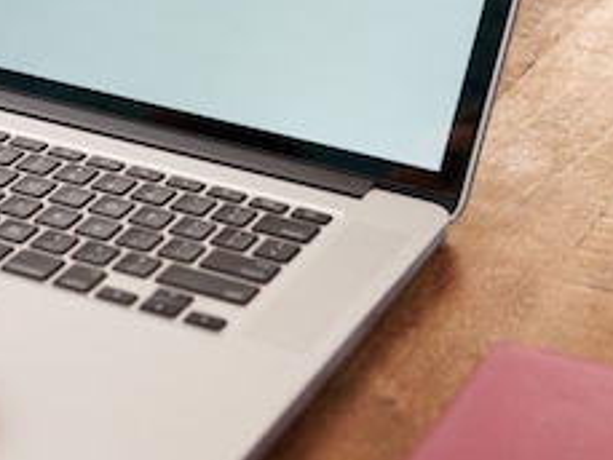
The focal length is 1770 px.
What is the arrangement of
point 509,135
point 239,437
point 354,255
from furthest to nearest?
1. point 509,135
2. point 354,255
3. point 239,437

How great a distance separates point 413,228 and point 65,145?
18 centimetres

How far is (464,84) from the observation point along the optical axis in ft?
2.71

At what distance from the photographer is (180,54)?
876 millimetres

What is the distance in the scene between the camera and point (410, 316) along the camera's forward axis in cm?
80

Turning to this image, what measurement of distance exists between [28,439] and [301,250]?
18cm

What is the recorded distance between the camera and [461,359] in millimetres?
771

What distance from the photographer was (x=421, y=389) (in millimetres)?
748

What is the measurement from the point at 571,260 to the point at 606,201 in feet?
0.22

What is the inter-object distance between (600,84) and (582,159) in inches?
4.0

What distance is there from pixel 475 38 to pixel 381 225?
10 centimetres

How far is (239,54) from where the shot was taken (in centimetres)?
87

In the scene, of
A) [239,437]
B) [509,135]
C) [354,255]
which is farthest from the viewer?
[509,135]

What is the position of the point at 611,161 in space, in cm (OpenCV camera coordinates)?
(16, -4, 95)

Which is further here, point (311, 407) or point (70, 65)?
point (70, 65)

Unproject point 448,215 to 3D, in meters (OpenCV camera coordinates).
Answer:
(0.07, -0.01, 0.82)

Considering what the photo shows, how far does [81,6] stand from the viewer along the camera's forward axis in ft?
2.95

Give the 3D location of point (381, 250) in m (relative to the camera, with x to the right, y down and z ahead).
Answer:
(0.03, 0.01, 0.80)

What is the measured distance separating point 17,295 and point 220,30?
195 millimetres

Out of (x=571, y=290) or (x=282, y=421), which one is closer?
(x=282, y=421)

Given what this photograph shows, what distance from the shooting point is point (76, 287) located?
0.75 meters

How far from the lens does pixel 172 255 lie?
78 cm
